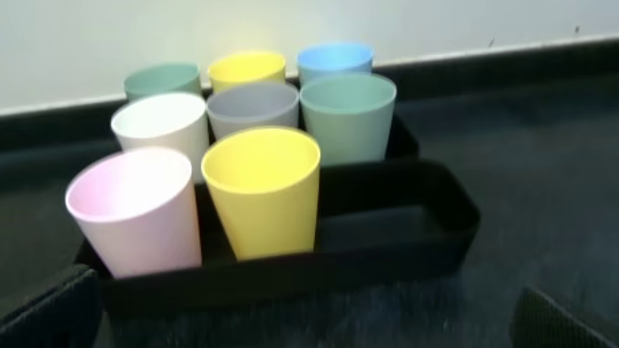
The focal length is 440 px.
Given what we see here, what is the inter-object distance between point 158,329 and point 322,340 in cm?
10.5

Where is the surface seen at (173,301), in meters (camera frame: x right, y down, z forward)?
(-0.088, 0.082, 0.276)

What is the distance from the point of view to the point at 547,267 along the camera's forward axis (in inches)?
11.78

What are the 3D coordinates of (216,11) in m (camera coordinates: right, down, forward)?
(-0.096, -0.168, 0.439)

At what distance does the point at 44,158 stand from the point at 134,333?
0.30 m

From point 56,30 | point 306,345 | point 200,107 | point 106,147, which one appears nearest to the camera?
point 306,345

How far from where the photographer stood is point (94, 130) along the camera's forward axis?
19.19 inches

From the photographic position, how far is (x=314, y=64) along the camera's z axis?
0.44 m

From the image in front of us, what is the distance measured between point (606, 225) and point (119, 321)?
0.35 metres

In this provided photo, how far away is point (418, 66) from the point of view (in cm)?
49.4

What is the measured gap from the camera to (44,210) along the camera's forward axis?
15.39 inches

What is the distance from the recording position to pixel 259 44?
462 mm

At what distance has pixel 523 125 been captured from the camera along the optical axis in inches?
18.26

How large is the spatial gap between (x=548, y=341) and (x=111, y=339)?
265 mm

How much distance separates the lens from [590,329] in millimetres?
72

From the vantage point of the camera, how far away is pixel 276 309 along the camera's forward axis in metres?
0.28

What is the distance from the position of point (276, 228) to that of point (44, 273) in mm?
200

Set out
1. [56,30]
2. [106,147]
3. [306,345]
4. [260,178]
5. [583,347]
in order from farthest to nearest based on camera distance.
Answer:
[106,147] → [56,30] → [260,178] → [306,345] → [583,347]

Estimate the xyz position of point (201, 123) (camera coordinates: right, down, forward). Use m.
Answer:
(-0.087, -0.040, 0.342)

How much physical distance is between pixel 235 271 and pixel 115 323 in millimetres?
92

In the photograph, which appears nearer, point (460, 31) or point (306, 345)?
point (306, 345)

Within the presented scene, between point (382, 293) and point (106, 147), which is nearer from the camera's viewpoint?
point (382, 293)

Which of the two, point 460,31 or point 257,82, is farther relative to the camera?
point 460,31
